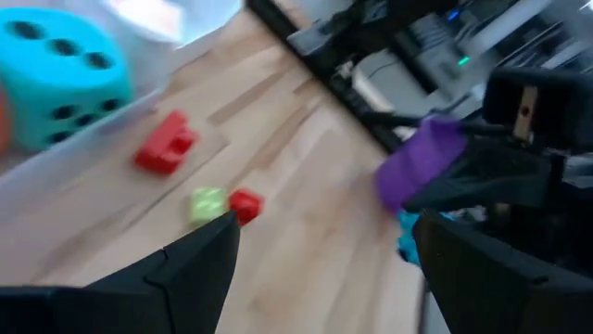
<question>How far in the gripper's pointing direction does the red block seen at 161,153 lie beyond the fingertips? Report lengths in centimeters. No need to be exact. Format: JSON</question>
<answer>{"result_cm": 18}</answer>
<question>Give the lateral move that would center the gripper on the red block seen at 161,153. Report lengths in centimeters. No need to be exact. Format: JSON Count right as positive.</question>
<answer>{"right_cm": -14}</answer>
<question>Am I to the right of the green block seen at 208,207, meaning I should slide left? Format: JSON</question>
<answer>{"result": true}</answer>
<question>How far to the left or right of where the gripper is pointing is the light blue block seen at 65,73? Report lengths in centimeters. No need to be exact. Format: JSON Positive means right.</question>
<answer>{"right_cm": -18}</answer>
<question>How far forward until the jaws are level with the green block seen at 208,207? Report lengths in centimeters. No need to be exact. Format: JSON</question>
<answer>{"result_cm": 17}</answer>
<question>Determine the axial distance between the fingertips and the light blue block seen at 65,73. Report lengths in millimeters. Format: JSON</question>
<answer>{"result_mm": 122}</answer>
